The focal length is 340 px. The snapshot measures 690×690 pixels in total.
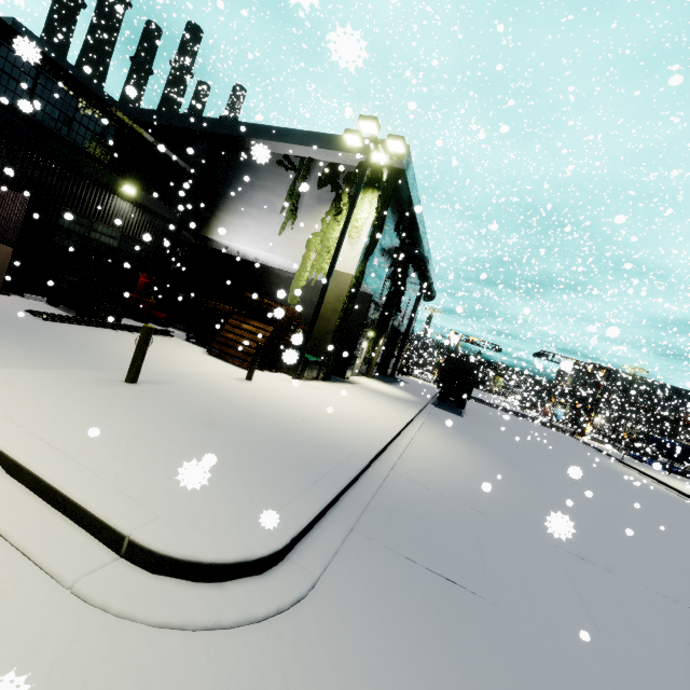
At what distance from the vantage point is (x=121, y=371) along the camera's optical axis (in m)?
7.24

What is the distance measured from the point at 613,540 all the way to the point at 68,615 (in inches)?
405

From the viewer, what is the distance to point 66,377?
587cm

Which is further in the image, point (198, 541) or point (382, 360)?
point (382, 360)

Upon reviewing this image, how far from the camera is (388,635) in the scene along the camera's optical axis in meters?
3.14

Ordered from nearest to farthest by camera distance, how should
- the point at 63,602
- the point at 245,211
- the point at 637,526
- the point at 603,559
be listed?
the point at 63,602 < the point at 603,559 < the point at 637,526 < the point at 245,211

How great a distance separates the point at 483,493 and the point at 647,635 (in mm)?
3751

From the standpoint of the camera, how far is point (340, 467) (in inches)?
235

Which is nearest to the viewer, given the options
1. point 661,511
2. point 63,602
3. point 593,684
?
point 63,602

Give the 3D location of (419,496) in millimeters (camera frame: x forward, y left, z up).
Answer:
(6680, -1451, -2933)

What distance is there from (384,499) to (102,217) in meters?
15.5

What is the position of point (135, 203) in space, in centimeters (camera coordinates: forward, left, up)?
(1512, 919, 621)

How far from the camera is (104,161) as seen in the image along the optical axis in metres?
13.5

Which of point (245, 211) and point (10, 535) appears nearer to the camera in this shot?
point (10, 535)

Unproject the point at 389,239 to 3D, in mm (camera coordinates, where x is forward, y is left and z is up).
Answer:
(20031, -2598, 6103)

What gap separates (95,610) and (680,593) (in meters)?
9.21

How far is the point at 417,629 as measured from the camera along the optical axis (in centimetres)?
333

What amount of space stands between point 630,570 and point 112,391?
33.1 feet

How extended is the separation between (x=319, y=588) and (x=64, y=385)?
16.6 ft

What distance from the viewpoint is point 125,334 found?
11.9 m

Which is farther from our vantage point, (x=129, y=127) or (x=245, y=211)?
(x=245, y=211)

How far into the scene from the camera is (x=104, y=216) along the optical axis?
1412 centimetres

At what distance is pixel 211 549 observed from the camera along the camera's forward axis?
304 cm
